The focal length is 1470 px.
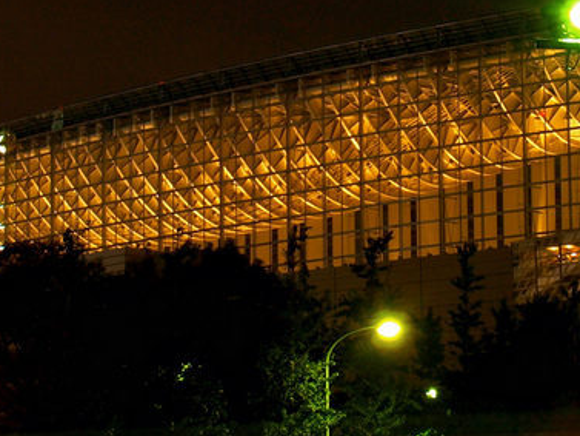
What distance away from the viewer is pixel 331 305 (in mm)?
61351

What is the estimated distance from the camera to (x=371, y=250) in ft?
230

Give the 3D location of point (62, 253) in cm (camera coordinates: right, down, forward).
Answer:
(-869, 136, 5653)

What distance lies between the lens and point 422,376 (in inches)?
2482

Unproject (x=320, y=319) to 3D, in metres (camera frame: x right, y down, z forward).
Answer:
(1.17, 3.86, 55.76)

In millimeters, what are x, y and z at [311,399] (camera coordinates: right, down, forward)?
(735, 6194, 49930)

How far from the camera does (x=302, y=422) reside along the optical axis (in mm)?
50129

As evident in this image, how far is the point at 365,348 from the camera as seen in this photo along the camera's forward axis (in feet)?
195

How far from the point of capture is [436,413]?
57187 mm

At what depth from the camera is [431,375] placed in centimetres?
6241

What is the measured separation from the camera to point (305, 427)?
49.5 meters

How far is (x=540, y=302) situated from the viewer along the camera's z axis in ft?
195
